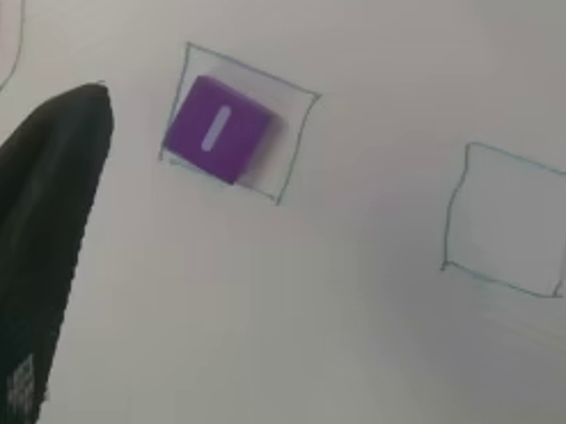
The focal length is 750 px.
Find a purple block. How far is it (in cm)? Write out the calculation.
Pixel: (221, 127)
Edges: (179, 108), (255, 150)
Apparent size = √((255 − 179)² + (150 − 108)²) = 87 px
Physical size ≈ 3.1 cm
Depth = focal length × physical size ÷ apparent size = 750 × 3.1 ÷ 87 = 26.7 cm
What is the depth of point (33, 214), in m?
0.094
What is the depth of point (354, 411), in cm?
29.2
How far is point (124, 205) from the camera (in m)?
0.286
